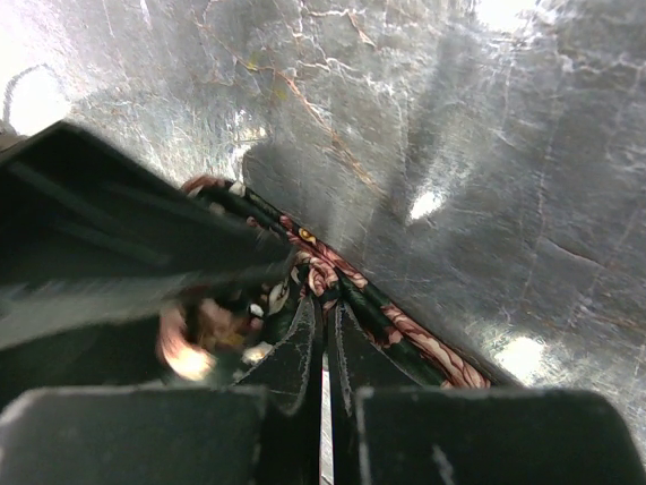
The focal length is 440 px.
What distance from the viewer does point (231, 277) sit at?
0.12m

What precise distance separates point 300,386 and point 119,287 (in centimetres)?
6.1

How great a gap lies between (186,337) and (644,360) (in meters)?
0.11

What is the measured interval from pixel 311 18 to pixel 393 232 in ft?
0.18

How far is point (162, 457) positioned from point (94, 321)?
0.09m

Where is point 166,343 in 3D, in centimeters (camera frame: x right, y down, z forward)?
(-4.6, 3.0, 13.1)

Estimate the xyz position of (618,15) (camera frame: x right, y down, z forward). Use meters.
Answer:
(0.042, -0.032, 0.061)

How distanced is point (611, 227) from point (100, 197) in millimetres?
129

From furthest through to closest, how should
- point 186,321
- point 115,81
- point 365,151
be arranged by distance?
point 115,81 > point 186,321 > point 365,151

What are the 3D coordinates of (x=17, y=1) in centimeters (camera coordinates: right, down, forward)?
(-15.4, -12.1, 22.6)

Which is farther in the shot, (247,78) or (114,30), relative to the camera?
(114,30)

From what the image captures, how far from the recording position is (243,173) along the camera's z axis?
157 millimetres

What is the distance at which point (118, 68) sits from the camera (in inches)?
7.29

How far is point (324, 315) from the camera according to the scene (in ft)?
0.42

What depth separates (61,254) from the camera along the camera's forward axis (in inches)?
4.58

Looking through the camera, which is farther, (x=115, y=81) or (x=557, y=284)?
(x=115, y=81)

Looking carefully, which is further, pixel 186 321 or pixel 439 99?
pixel 186 321

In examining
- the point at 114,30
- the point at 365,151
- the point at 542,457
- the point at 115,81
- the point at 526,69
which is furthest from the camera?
the point at 115,81

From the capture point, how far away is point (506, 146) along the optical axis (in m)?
0.08

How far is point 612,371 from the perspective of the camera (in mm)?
92

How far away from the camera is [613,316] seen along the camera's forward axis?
0.279 feet

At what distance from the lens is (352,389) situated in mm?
74
